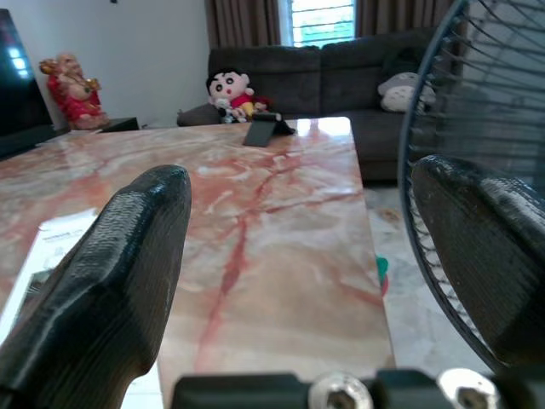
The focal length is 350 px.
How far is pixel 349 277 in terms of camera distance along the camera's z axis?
12.39 inches

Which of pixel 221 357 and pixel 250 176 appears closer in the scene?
pixel 221 357

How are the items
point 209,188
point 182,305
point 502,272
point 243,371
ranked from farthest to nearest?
point 209,188 → point 182,305 → point 243,371 → point 502,272

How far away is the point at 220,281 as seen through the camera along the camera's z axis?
0.33m

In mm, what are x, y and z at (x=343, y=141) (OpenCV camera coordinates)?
(147, -126, 708)

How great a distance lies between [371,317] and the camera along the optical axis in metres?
0.27

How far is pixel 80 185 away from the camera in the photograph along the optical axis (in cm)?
62.0

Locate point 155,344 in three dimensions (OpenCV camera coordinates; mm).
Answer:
(-25, 30, 73)

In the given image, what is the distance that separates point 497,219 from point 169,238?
6.7cm

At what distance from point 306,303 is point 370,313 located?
0.168ft

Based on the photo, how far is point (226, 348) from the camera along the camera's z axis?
25.8 centimetres

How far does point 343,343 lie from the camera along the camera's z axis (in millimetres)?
251

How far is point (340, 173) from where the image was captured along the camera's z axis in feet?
1.79

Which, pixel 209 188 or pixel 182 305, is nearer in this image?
pixel 182 305

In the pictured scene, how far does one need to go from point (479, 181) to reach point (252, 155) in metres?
0.61

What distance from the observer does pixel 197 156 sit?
28.19 inches

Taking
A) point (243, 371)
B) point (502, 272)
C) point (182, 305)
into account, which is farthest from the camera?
point (182, 305)

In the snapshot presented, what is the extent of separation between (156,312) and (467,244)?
6.8cm

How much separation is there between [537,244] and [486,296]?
18 mm

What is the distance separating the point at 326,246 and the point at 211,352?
0.528 ft

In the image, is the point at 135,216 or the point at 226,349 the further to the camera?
the point at 226,349

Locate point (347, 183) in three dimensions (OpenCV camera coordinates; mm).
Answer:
(111, -27, 507)

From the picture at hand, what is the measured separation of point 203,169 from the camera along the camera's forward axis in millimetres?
629
